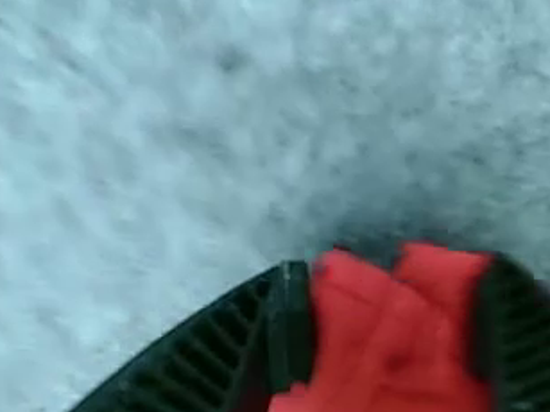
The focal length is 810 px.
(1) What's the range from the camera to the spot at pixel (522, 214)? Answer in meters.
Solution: Around 0.119 m
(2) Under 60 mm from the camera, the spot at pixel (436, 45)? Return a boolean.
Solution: False
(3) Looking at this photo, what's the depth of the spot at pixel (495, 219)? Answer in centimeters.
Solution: Around 12.0 cm
